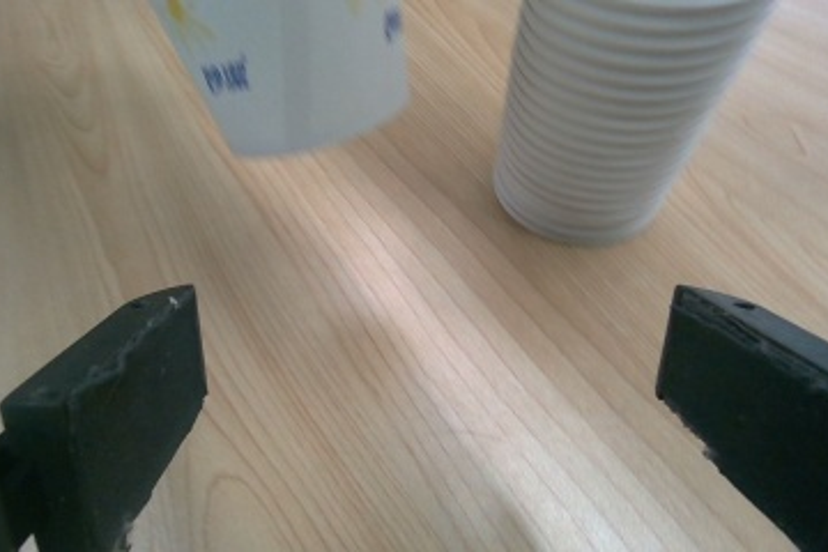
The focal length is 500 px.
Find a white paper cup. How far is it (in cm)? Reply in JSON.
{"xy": [624, 65], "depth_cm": 14.2}
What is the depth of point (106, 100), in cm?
28.6
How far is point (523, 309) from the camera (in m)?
0.190
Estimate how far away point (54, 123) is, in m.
0.277
